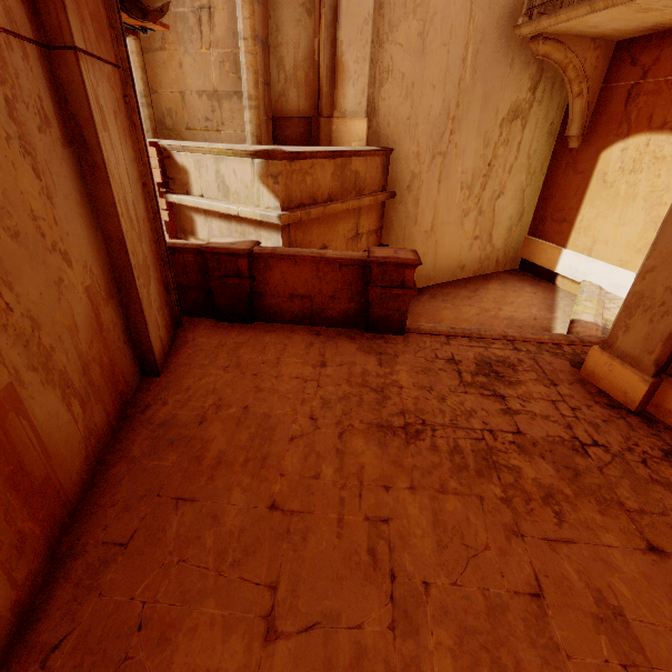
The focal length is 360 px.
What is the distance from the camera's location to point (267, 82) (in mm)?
7709

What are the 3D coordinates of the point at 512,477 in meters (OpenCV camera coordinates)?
(1.60, 1.28, 3.24)

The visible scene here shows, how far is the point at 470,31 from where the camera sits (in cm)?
731

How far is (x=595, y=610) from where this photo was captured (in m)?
2.33

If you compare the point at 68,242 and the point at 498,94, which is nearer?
the point at 68,242

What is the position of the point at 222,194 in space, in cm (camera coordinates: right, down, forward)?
(-206, -255, 643)

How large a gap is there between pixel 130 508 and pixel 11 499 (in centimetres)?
86

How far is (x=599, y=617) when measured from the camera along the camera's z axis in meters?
2.30

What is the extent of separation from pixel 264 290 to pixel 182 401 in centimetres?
214

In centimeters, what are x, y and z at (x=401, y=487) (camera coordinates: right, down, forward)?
(57, 132, 309)

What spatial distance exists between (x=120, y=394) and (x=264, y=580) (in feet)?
7.98

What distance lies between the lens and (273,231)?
19.9ft

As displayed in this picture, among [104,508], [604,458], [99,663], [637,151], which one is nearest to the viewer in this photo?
[99,663]

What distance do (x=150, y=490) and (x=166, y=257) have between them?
316 cm

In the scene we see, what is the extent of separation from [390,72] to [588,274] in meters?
6.11

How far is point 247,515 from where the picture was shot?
278 centimetres

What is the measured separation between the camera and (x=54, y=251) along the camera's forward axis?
8.81ft

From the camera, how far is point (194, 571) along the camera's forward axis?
2404mm

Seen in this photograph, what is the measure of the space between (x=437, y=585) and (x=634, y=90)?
929 cm

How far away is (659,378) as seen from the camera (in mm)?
3964

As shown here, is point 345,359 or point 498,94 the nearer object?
point 345,359

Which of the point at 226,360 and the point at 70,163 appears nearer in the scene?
the point at 70,163

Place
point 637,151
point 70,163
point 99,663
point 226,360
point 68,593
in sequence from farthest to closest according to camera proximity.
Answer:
point 637,151
point 226,360
point 70,163
point 68,593
point 99,663
